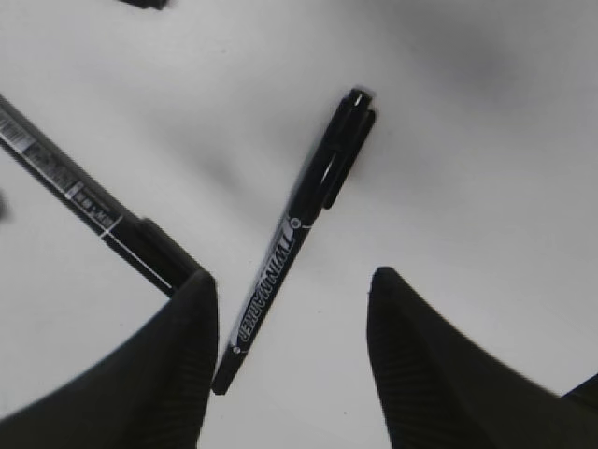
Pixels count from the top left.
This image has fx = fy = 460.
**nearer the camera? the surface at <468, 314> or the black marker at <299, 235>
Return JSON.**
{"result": "black marker at <299, 235>"}

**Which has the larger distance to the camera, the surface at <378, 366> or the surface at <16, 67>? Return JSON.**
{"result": "surface at <16, 67>"}

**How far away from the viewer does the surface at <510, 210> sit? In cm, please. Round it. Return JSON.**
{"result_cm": 17}

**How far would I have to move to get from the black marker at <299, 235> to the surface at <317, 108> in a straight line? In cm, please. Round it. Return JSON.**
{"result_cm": 4}

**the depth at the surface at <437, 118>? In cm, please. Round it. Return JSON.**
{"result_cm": 16}

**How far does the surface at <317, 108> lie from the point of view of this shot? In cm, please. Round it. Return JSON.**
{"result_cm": 15}

